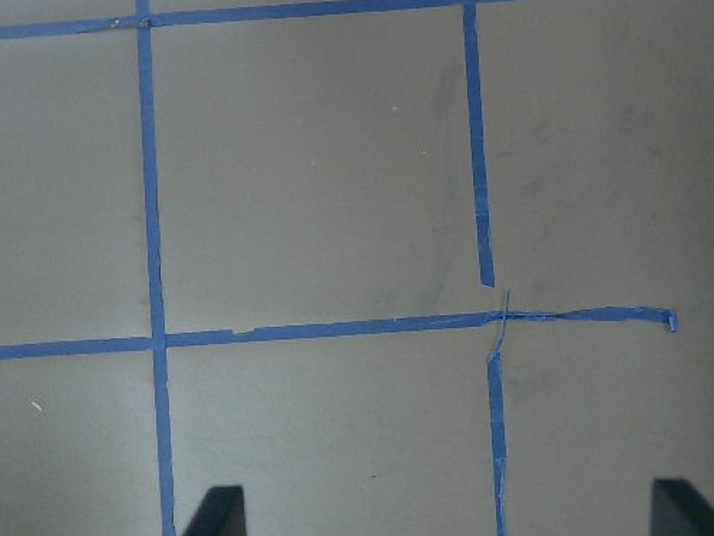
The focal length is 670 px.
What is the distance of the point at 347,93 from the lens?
49.2 cm

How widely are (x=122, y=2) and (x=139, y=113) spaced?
3.36 inches

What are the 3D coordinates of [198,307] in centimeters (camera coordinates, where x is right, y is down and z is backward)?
(-11.6, 2.9, -49.7)

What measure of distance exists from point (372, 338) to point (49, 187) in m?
0.265

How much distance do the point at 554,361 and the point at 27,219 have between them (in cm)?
40.2

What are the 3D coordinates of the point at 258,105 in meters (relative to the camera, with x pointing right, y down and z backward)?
(-0.073, -0.121, -0.496)

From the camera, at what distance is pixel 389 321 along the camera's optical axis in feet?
1.601

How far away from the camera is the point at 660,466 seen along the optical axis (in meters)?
0.473

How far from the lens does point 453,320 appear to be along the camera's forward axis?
19.09 inches

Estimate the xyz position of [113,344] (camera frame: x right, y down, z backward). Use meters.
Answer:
(-0.178, 0.056, -0.501)

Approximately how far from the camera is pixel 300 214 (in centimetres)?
49.3

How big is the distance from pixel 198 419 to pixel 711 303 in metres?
0.385

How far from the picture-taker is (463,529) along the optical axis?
1.582 ft

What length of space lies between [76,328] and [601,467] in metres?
0.398

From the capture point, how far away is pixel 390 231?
1.604 feet

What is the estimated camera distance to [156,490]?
1.633 feet

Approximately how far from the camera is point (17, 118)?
1.668 ft

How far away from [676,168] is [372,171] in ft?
0.731
